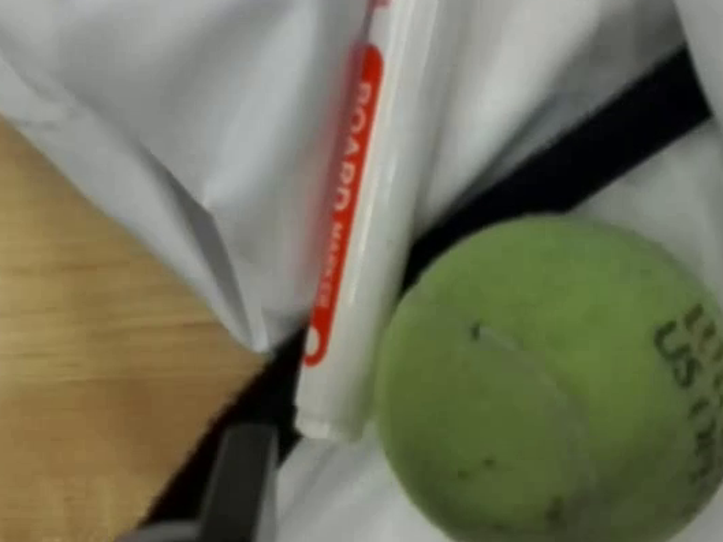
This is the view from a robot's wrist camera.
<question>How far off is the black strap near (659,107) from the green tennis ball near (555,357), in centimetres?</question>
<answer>5.5</answer>
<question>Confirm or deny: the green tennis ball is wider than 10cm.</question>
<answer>No</answer>
